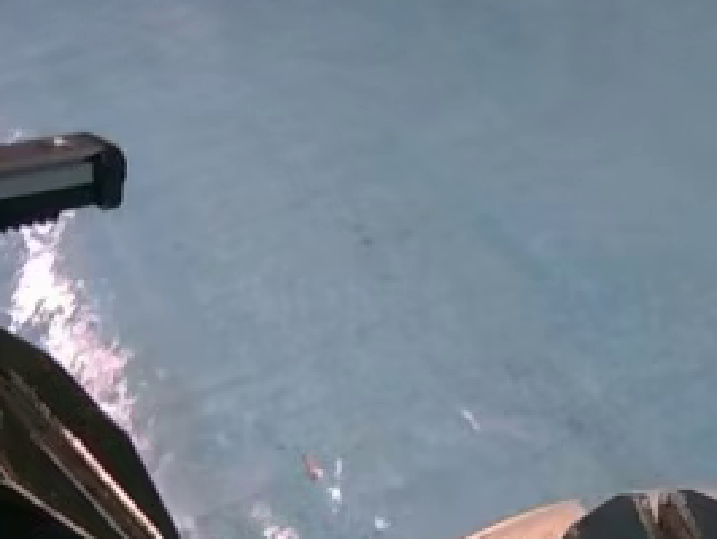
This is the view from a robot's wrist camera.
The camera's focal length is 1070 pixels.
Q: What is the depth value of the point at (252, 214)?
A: That's 32.6 centimeters.
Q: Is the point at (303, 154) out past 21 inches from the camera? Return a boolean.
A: false
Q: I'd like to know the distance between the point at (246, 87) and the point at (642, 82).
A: 14.0 centimeters or so.
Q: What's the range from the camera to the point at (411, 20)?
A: That's 43.5 centimeters.
